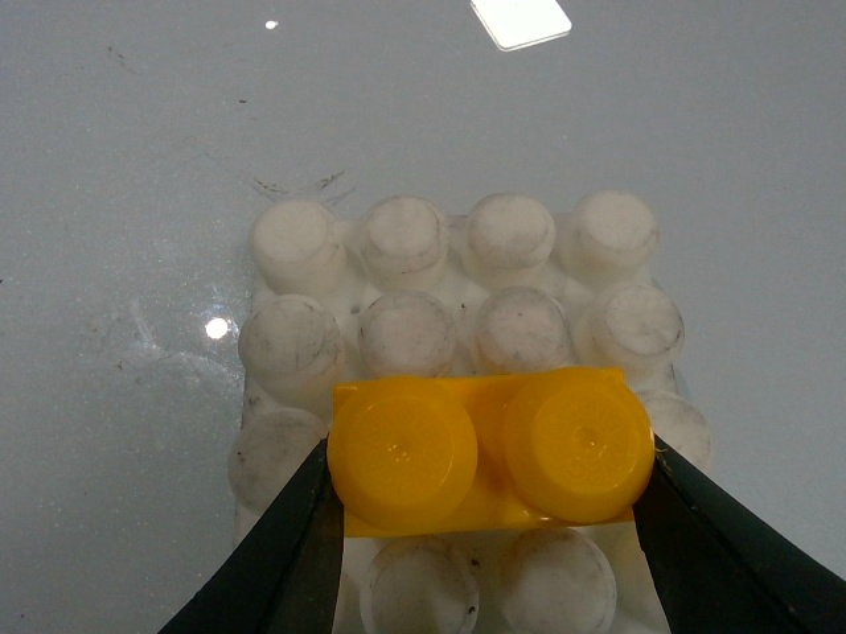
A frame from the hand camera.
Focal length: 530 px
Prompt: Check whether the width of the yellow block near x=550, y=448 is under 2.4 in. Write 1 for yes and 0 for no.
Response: 1

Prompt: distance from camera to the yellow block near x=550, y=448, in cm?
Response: 8.5

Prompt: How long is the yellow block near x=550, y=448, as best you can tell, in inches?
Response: 2.1

